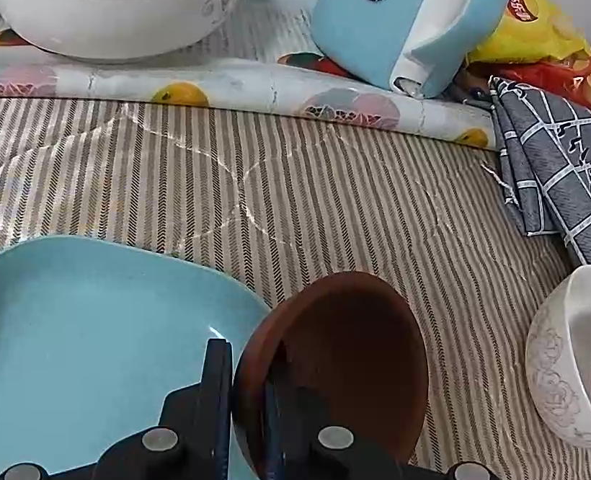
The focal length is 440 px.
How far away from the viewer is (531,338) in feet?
0.80

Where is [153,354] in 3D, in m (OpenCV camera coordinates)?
(-0.061, 0.050, 0.181)

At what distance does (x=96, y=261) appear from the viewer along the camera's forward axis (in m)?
0.18

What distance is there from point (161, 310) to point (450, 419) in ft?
0.55

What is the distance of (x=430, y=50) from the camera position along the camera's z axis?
0.975 ft

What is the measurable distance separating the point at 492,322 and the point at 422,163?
135 millimetres

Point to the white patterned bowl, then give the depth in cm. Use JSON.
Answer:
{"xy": [568, 359], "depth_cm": 20.3}

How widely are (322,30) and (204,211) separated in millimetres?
217

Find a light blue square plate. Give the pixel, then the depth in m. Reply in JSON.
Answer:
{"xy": [76, 373], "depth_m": 0.164}

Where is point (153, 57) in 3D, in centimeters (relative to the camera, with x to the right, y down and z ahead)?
(-9.8, -13.1, 28.5)

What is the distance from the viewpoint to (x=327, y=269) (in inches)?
9.88

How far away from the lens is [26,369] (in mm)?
156

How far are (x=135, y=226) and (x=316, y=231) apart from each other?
4.09 inches

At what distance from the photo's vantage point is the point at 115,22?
0.22m

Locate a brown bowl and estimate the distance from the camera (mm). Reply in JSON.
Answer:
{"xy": [352, 359], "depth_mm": 130}

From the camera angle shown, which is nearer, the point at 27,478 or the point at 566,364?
the point at 27,478

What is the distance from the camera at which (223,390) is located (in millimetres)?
93

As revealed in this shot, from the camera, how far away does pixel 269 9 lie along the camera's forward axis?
403 mm

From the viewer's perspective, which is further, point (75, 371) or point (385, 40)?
point (385, 40)

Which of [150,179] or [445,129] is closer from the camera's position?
[150,179]
